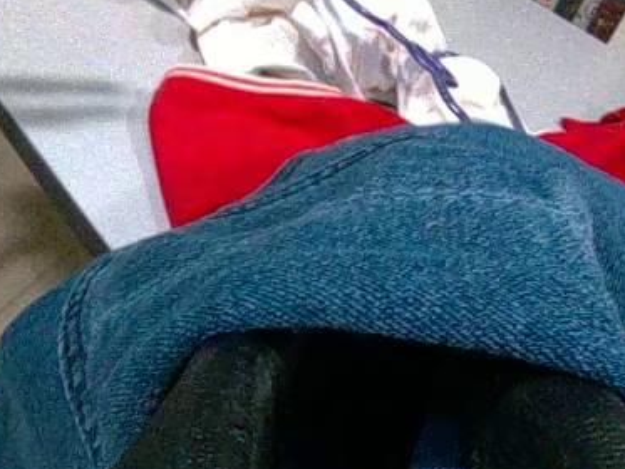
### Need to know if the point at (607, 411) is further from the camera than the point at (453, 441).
No.

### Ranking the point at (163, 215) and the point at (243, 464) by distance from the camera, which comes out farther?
The point at (163, 215), I'd say.

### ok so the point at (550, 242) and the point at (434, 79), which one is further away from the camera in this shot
The point at (434, 79) is further away.

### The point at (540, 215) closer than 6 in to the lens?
Yes.

